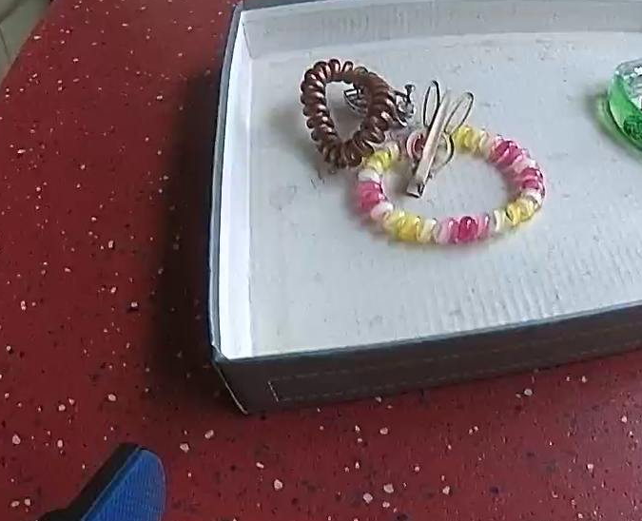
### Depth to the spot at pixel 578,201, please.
8.6 inches

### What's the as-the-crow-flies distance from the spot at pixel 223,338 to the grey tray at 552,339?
3.7 inches

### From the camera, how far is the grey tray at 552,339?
6.3 inches

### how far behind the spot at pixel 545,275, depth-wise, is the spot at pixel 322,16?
3.7 inches

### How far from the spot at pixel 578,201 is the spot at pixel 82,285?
8.0 inches

